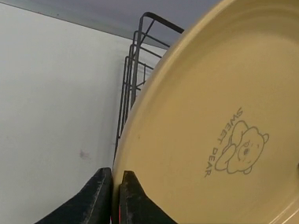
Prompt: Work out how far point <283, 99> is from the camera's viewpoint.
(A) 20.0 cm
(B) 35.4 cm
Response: A

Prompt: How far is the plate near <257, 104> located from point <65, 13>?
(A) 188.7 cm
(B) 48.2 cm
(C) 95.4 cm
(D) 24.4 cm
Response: B

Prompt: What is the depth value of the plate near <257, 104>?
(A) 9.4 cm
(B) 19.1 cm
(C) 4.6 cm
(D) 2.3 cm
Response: B

